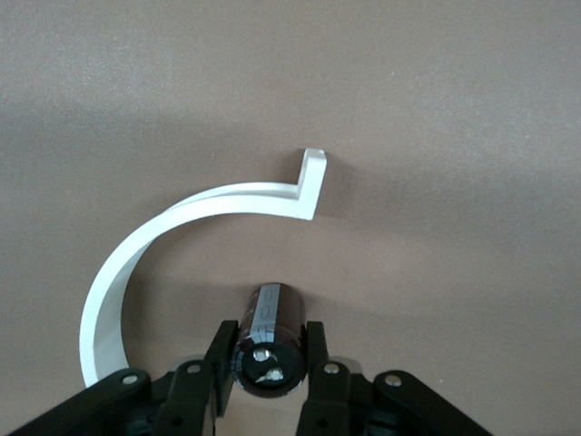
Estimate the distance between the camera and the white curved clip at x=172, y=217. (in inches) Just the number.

5.5

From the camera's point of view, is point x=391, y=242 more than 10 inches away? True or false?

false

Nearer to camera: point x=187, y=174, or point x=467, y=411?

point x=187, y=174

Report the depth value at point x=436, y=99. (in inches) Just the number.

5.9

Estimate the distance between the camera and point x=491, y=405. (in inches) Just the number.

7.4

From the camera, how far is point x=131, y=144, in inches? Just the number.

6.2

